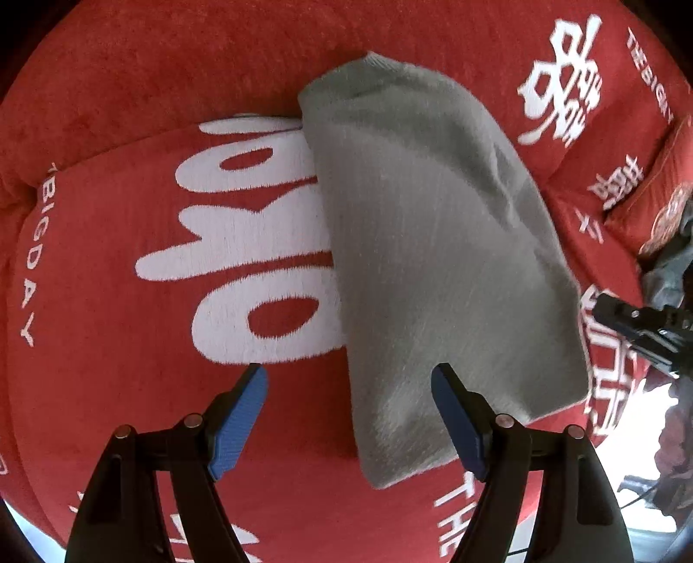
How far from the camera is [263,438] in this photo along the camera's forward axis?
0.14m

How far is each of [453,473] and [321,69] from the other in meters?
0.34

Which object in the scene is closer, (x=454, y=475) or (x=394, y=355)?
(x=394, y=355)

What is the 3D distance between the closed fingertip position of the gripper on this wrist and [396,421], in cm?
4.2

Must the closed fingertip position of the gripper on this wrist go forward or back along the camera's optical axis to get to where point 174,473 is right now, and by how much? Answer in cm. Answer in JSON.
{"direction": "back", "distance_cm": 8.3}

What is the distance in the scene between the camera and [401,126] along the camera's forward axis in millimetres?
168

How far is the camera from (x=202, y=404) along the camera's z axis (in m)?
0.14

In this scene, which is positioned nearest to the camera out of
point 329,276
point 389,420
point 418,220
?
point 389,420

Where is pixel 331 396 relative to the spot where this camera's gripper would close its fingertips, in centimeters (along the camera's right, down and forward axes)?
(-1.1, 2.9, 3.0)

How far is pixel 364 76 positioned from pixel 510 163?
147mm

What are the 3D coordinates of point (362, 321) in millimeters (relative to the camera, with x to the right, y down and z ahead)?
(8, 15, 150)

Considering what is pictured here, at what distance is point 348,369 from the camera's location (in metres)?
0.17

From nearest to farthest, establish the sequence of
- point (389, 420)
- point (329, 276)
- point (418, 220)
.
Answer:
1. point (389, 420)
2. point (418, 220)
3. point (329, 276)

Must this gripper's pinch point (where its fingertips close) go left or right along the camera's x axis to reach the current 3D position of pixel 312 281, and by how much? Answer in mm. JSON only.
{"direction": "left", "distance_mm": 23}

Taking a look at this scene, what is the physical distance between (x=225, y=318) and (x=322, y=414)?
8.7 cm

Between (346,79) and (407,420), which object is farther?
(346,79)

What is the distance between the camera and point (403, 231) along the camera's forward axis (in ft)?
0.50

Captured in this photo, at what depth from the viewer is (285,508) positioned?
0.443 ft

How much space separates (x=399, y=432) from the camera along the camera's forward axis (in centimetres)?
12.8

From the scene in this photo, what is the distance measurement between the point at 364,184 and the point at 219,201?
0.11 m

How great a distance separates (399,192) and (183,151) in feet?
0.65

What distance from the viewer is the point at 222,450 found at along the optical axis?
0.213 feet

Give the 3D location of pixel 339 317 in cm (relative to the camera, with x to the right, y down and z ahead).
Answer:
(-0.6, 1.5, 17.3)

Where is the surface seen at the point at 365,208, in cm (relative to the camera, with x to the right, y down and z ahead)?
(1.0, -5.3, 15.8)

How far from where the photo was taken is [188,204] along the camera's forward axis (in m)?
0.18

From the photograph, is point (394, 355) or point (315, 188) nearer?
point (394, 355)

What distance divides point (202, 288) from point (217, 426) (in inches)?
4.68
